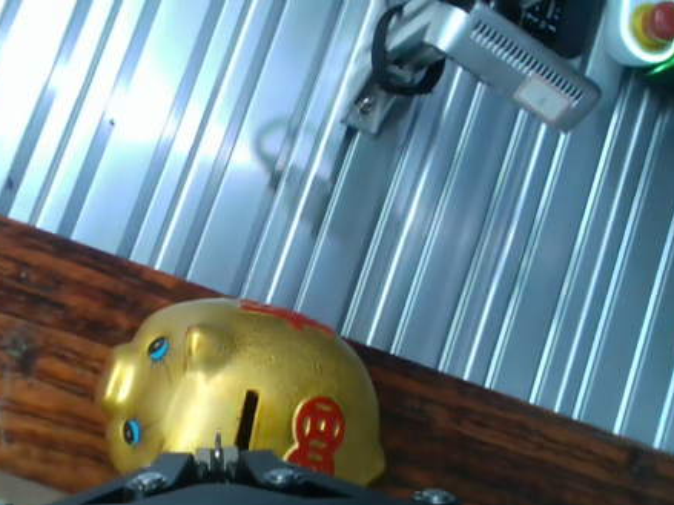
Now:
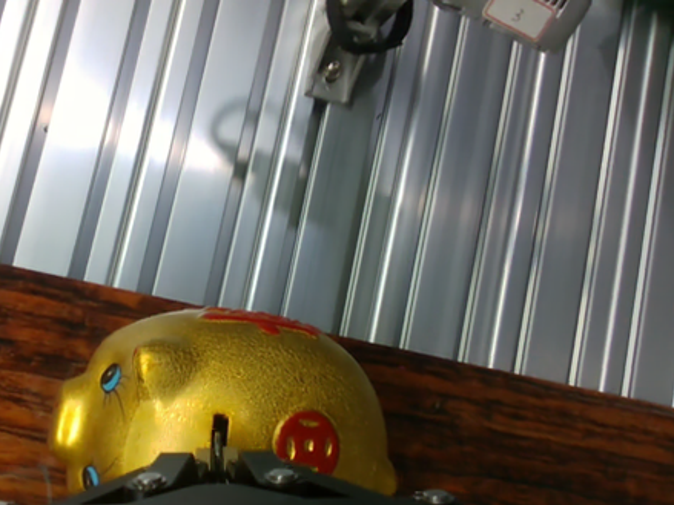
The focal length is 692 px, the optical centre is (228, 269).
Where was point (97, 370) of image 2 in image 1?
[144, 340]
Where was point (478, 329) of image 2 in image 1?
[460, 343]
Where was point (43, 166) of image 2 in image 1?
[107, 155]
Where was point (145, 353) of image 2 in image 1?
[196, 333]
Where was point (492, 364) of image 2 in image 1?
[467, 375]
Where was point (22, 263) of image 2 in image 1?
[79, 238]
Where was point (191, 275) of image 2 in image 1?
[221, 267]
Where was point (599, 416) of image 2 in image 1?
[551, 433]
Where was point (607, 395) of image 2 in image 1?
[561, 416]
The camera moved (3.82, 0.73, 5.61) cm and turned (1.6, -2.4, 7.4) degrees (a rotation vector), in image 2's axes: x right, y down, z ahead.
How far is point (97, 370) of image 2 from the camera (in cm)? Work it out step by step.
Same point in image 1: (144, 340)
Lens distortion: small
With the camera's turn undone = (144, 340) rotated by (-1.6, 2.4, -7.4) degrees = (184, 368)
Shift in x = 184 - 97 = 87 px
Pixels from centre = 184 - 228 = -44 px
Depth = (focal length * move right - pixels from centre * move ahead) / shift = (692 * 3.82 - (-44) * 5.61) / 87 = (2643.44 - (-246.84)) / 87 = 2890.28 / 87 = 33.2 cm
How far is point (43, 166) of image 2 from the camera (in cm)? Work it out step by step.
Same point in image 1: (107, 155)
Lens distortion: small
With the camera's turn undone = (107, 155) rotated by (-1.6, 2.4, -7.4) degrees = (125, 190)
Shift in x = 125 - 43 = 82 px
Pixels from centre = 125 - 228 = -103 px
Depth = (focal length * move right - pixels from centre * move ahead) / shift = (692 * 3.82 - (-103) * 5.61) / 82 = (2643.44 - (-577.83)) / 82 = 3221.27 / 82 = 39.3 cm
